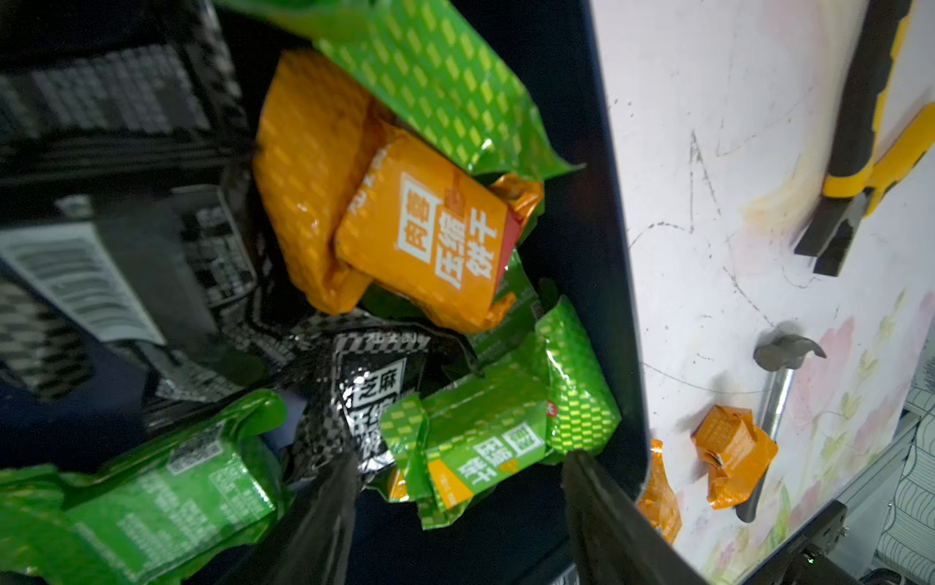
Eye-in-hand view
### how far left-right is the orange packet near <738, 449> relative to the hand
0.198 m right

### To aim straight at the green packet near <186, 498>, how far up or down in the gripper frame should the gripper travel?
0.005 m down

### Looking at this frame, how far are the fingertips from the hammer?
approximately 0.265 m

### How far in front of the tool tip does the orange packet near <738, 449> sit along the approach axis, ignoring sideways offset?
approximately 0.097 m

